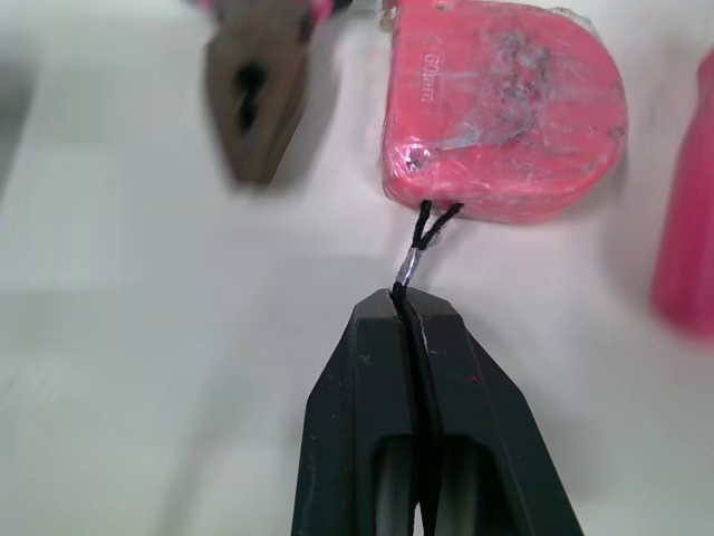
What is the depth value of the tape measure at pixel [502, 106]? 98 mm.
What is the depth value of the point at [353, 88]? 119 mm.
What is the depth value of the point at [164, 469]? 92 mm.
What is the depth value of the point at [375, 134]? 115 mm.
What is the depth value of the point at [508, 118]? 98 mm.
